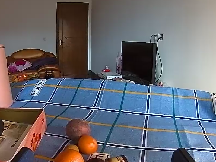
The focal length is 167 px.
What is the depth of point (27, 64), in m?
3.34
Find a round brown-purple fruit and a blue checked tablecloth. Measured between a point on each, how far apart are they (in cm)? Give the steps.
Round brown-purple fruit: pixel (77, 129), depth ≈ 31.9 cm
Blue checked tablecloth: pixel (155, 109), depth ≈ 46.6 cm
Gap in the image plane ≈ 20.2 cm
Depth gap = 46.6 - 31.9 = 14.7 cm
Distance = sqrt(gap in the image plane^2 + depth gap^2) = sqrt(20.2^2 + 14.7^2) = 25.0 cm
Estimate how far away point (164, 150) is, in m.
0.30
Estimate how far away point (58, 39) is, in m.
4.16
